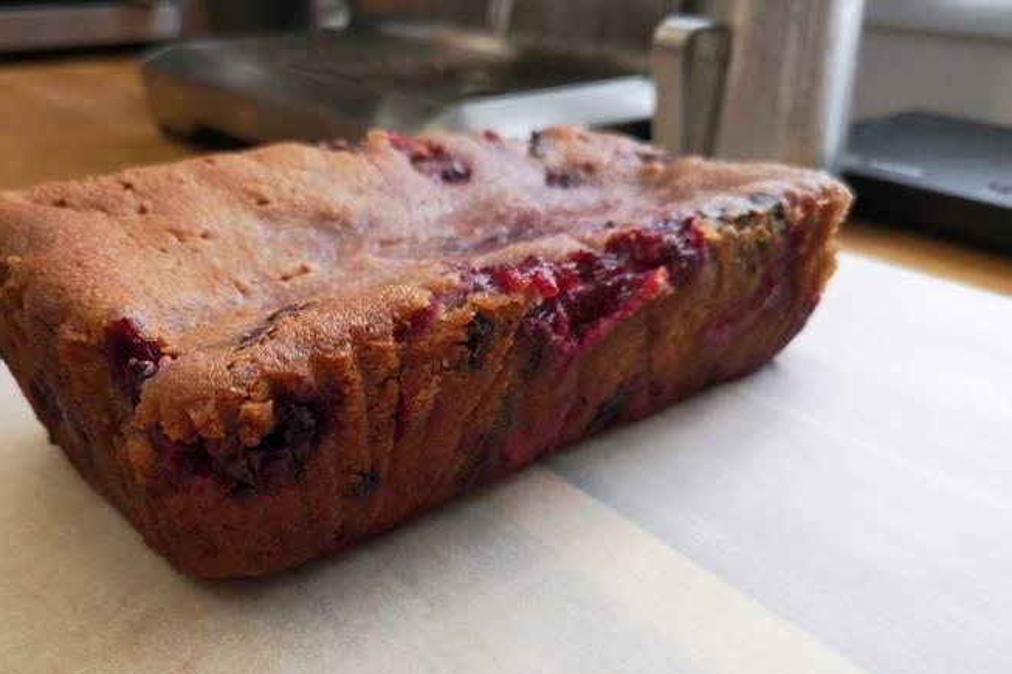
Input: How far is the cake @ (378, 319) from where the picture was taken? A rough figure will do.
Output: 313 millimetres
